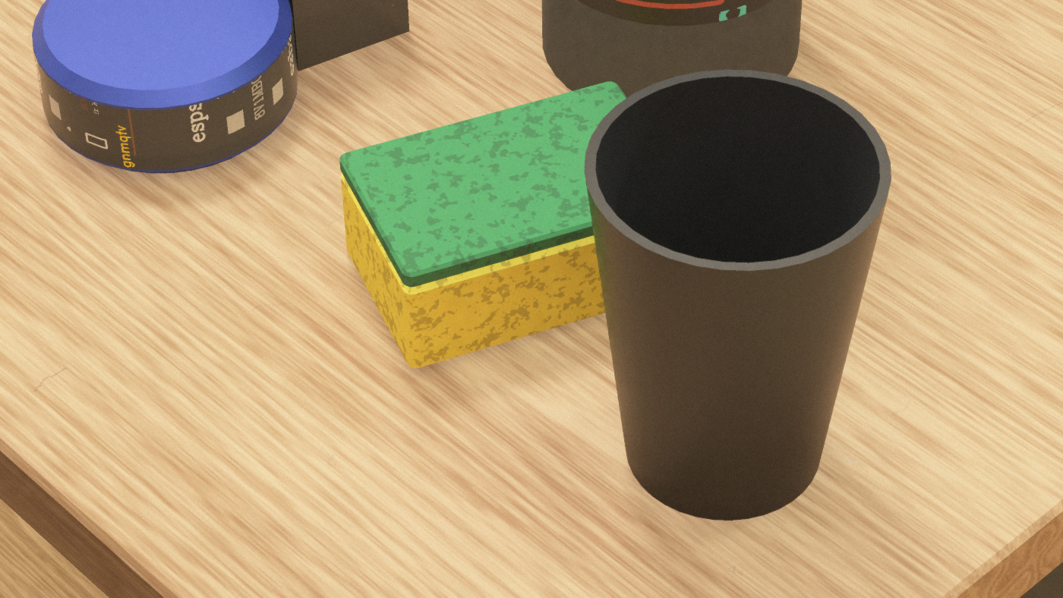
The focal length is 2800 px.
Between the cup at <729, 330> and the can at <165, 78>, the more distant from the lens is the can.
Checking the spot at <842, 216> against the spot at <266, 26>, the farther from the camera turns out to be the spot at <266, 26>.
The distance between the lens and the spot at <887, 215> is 891 mm.
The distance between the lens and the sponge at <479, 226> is 829 mm.
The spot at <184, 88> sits 887 mm from the camera.
